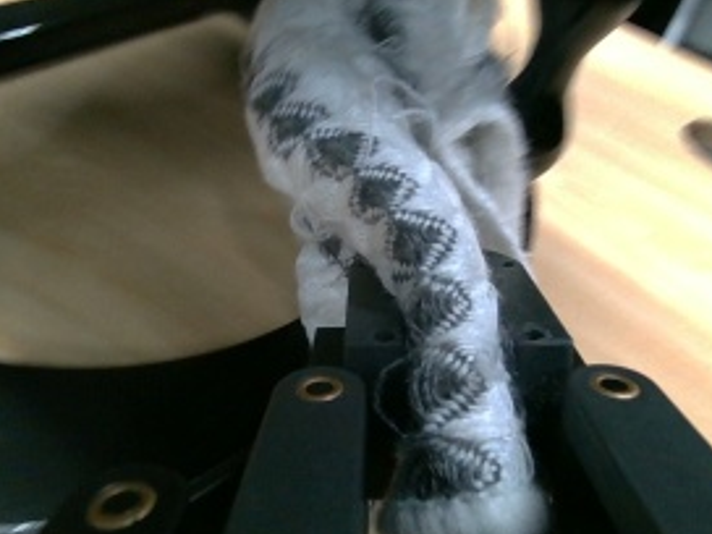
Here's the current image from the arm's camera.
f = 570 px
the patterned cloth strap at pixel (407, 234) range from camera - 8.1 cm
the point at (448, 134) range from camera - 9.3 cm
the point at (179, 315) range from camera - 16.4 cm
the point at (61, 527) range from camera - 5.6 cm
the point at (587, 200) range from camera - 22.6 cm
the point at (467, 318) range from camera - 7.6 cm
